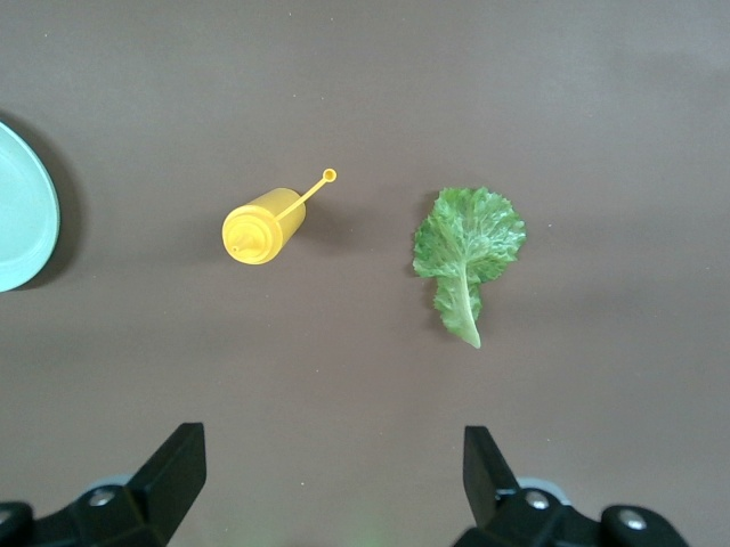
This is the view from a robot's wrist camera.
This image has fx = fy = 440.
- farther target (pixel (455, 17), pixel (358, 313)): pixel (358, 313)
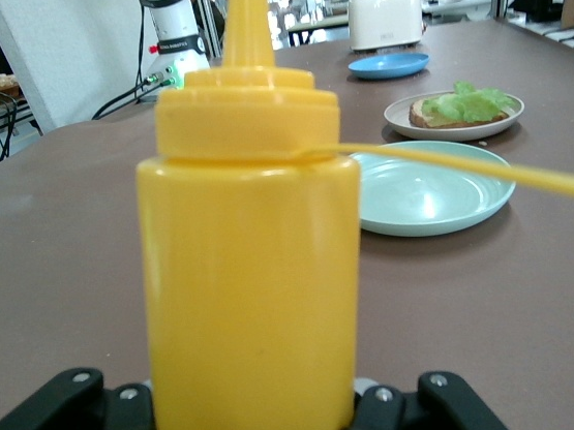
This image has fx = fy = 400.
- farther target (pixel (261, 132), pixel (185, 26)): pixel (185, 26)
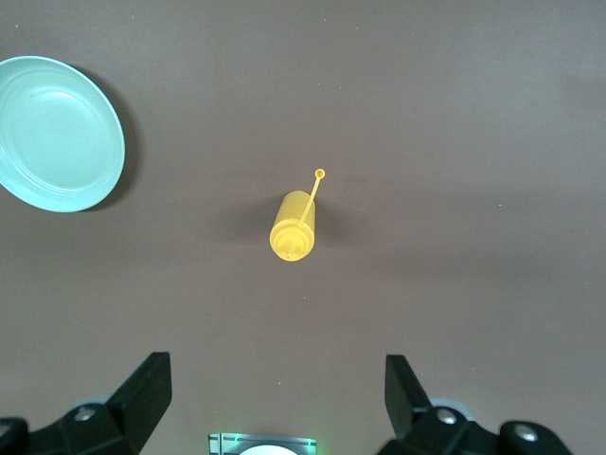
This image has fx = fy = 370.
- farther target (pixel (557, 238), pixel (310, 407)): pixel (310, 407)
